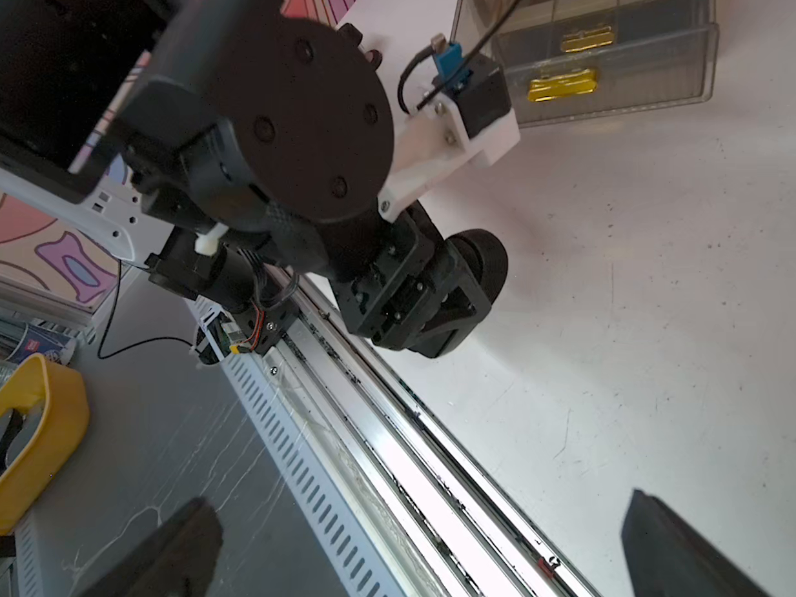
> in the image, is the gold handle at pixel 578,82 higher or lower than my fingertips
The gold handle at pixel 578,82 is higher in the image.
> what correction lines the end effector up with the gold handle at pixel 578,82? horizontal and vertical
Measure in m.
Just 0.109 m to the right and 0.063 m up.
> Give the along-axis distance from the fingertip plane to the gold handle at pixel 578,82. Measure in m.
Looks like 0.281 m.
